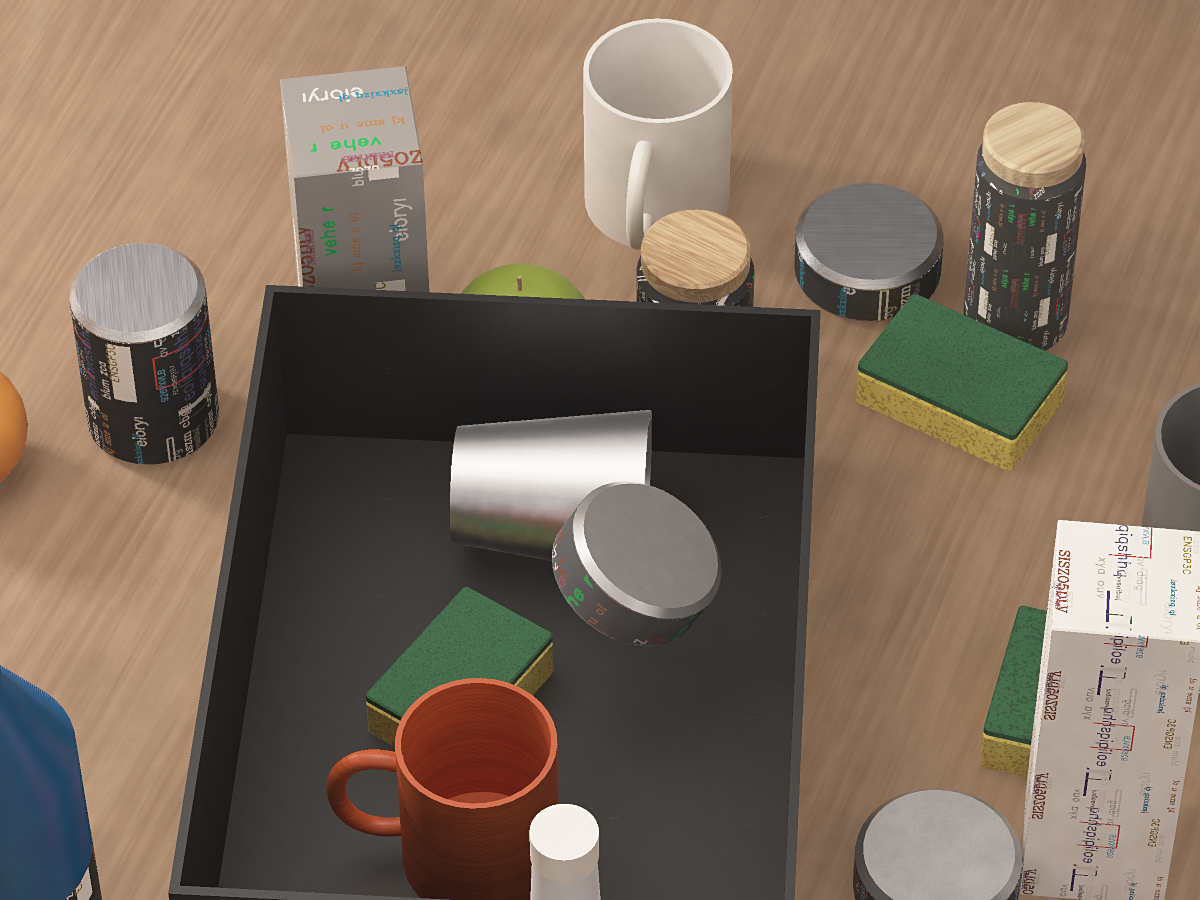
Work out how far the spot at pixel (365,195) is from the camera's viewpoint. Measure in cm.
228 centimetres
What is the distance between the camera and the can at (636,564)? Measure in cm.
219 centimetres
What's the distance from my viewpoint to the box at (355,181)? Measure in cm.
227 centimetres
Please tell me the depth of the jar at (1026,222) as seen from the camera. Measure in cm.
234 centimetres
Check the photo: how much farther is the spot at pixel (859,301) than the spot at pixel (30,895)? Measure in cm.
45 centimetres
